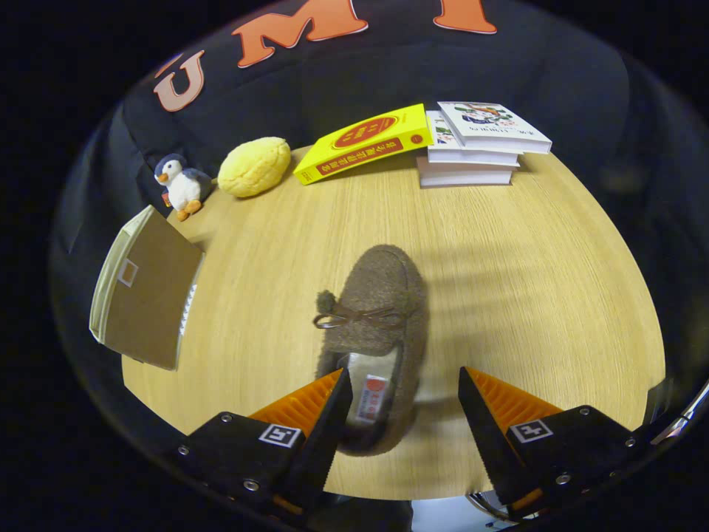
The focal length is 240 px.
Q1. Quick one: depth of the yellow book at [364, 144]?
A1. It's 13.8 inches away.

Q2. Tell me if the spot at [385, 347] is beyond 12 inches from the camera.
A2. No.

Q3. Distance from camera: which is greater, the yellow plush at [255, 166] or the wooden table at [514, 281]?
A3. I'd go with the yellow plush.

Q4. Report the depth difference of the spot at [238, 367] with respect to the brown fuzzy slipper at [376, 325].
A4. By about 4.0 inches.

Q5. Which is closest to the camera between the spot at [490, 198] and the spot at [351, 196]?
A5. The spot at [490, 198] sits closer.

Q6. Need the closer of the spot at [555, 215] and the spot at [223, 309] to the camera.
A6. the spot at [555, 215]

Q7. Tell me how far into the scene the spot at [519, 406] sits, measured from the camera.
A7. It's roughly 2.9 inches from the lens.

